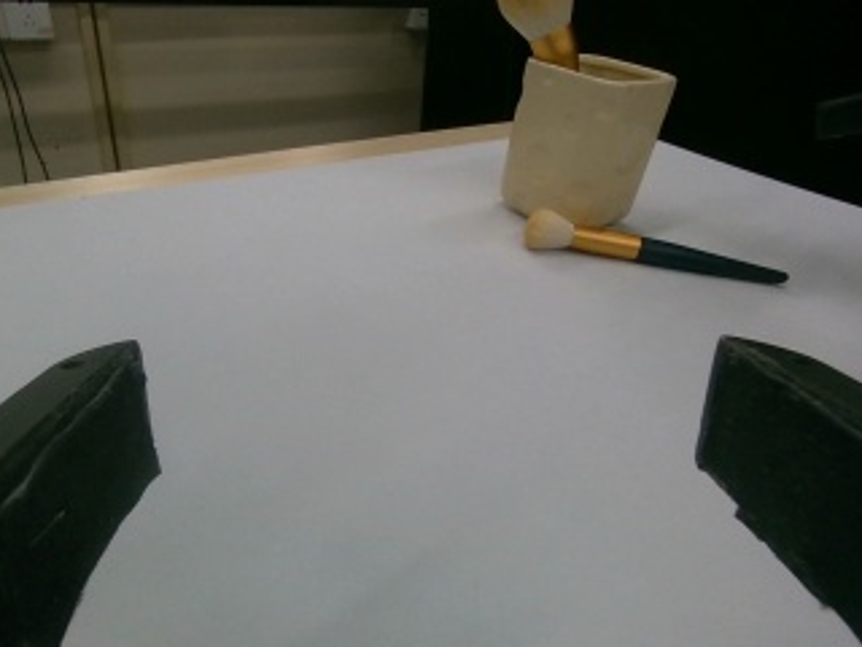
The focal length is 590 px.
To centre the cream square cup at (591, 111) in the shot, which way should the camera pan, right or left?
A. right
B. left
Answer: A. right
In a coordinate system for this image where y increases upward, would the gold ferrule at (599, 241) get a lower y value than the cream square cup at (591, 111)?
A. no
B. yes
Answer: B. yes
